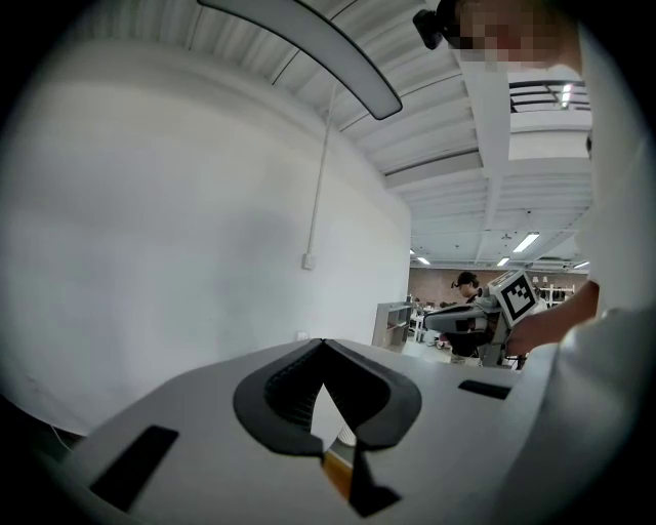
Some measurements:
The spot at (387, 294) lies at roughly 71.4 inches from the camera.
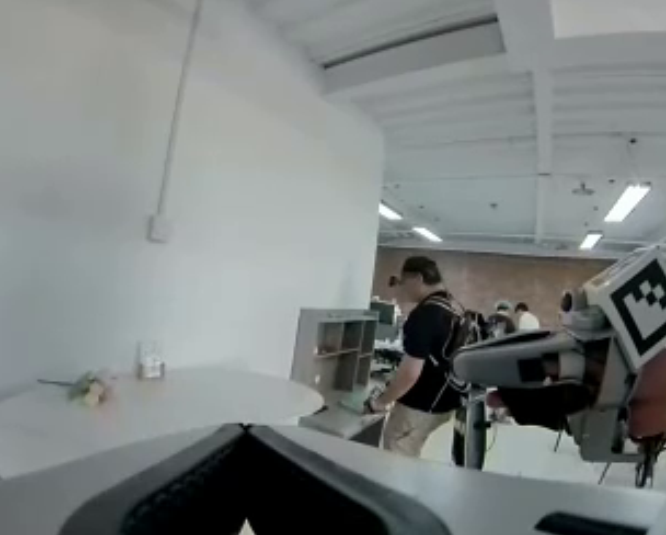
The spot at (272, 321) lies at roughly 70.3 inches from the camera.
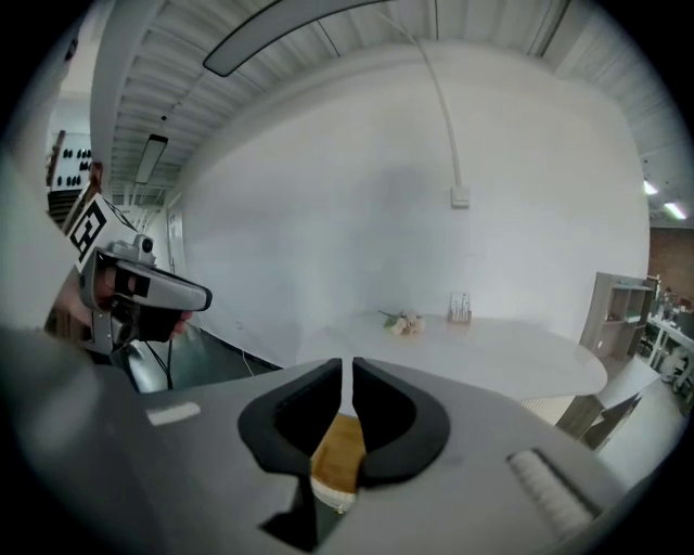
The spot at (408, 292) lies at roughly 32.0 inches from the camera.
